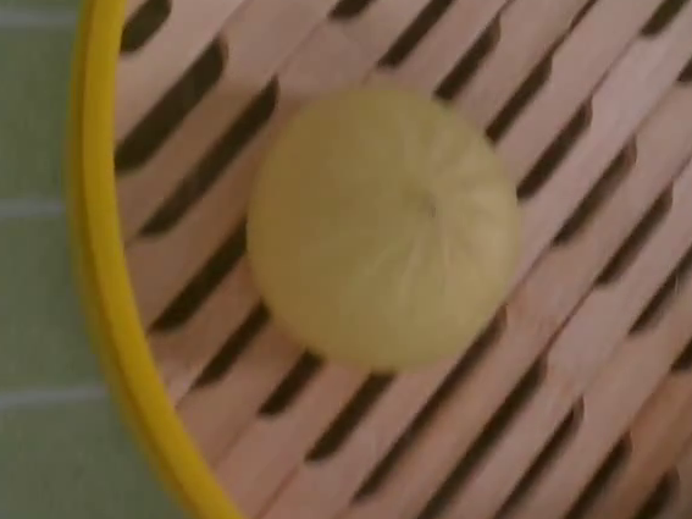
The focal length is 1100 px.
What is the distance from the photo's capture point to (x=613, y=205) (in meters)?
0.252

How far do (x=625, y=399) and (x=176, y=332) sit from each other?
0.105m

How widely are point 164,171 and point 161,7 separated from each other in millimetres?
33

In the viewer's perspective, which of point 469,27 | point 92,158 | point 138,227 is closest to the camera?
point 92,158

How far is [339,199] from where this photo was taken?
22.0 centimetres

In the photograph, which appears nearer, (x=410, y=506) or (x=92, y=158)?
(x=92, y=158)

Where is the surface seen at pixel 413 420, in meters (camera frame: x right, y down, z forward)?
(0.015, 0.036, 0.244)

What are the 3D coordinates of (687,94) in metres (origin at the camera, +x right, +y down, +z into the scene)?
(0.080, -0.039, 0.259)

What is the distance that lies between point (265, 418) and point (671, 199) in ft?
0.354

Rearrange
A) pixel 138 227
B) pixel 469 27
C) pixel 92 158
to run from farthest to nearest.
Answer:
pixel 469 27, pixel 138 227, pixel 92 158

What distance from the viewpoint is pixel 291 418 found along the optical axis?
230 millimetres

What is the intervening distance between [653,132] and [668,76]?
0.014 m

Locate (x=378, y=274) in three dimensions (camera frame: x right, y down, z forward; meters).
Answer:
(0.007, 0.003, 0.219)

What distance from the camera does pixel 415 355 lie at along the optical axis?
8.93 inches

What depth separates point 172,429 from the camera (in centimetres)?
18.5

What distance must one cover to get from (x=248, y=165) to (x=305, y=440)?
59mm

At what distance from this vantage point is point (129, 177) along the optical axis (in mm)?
223

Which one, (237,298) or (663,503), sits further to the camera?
(663,503)

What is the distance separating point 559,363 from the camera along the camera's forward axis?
0.816 ft

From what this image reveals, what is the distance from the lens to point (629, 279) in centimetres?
25.5

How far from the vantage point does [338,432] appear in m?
0.237

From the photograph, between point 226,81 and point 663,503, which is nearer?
point 226,81

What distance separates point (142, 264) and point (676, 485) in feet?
0.443
